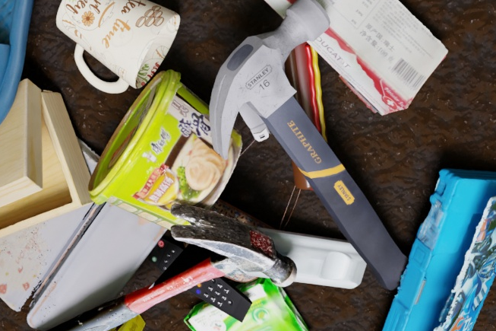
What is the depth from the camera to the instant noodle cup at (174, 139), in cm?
66.7
